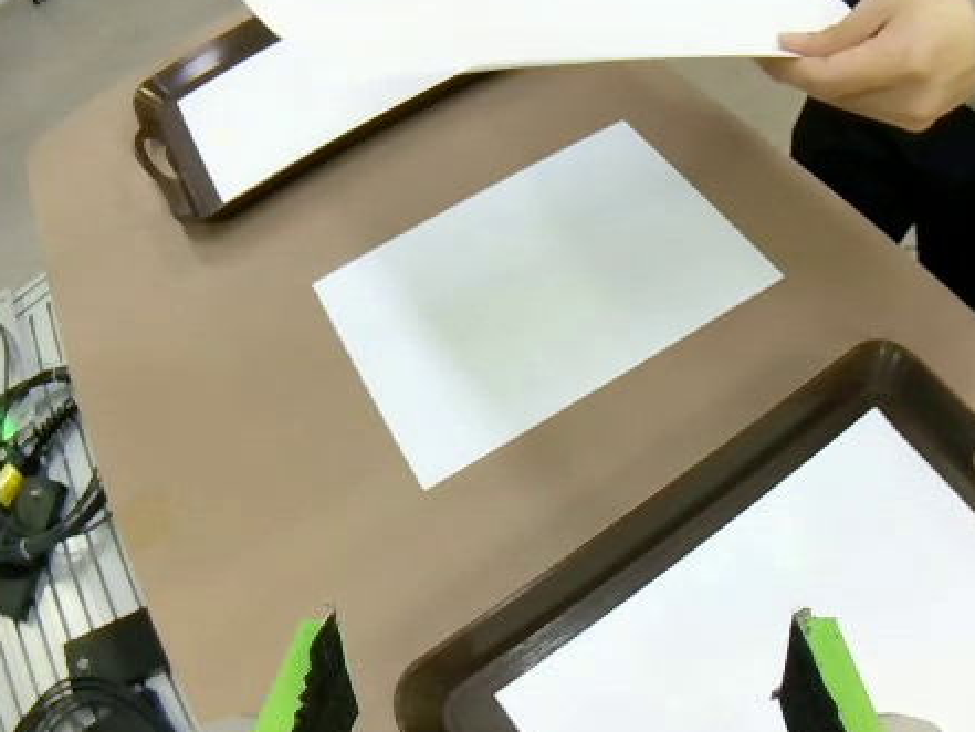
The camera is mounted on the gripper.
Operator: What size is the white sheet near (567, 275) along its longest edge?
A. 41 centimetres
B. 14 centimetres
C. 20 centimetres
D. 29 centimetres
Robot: D. 29 centimetres
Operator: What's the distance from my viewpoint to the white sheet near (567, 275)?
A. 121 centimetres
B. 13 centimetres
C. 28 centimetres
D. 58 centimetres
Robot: D. 58 centimetres
